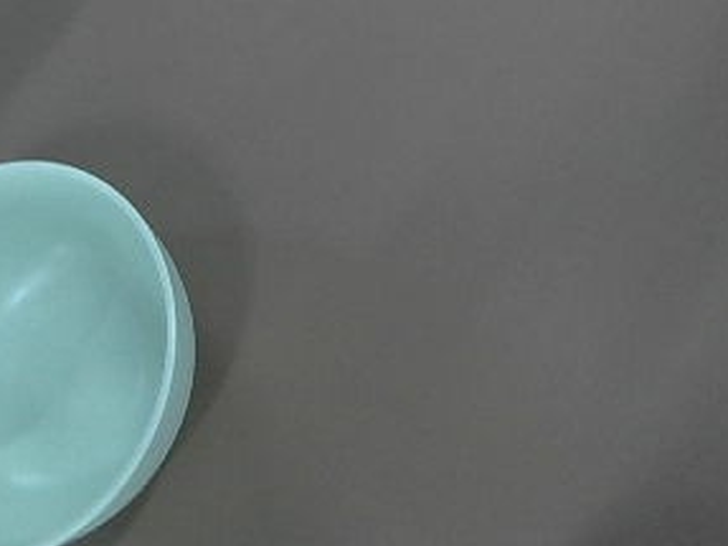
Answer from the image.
The depth of point <442, 151> is 0.420m.
The distance between the lens and point <77, 417> is 0.433m.
From where the picture was taken, point <379, 471> is about 0.400m away.
